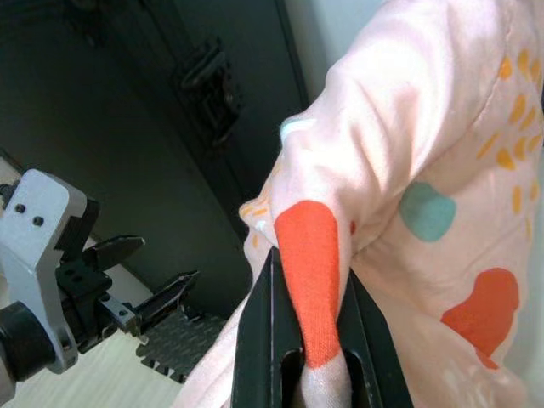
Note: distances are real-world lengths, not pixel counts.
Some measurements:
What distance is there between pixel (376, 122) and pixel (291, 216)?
The distance of pixel (376, 122) from pixel (291, 216) is about 4.8cm.
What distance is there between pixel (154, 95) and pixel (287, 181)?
The distance of pixel (154, 95) from pixel (287, 181) is about 30.4cm.
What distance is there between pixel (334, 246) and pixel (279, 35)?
The distance of pixel (334, 246) from pixel (279, 35) is about 60.7cm.
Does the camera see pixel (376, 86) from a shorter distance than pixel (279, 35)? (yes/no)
yes
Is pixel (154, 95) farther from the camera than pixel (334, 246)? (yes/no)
yes
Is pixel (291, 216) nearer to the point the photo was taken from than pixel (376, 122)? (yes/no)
yes
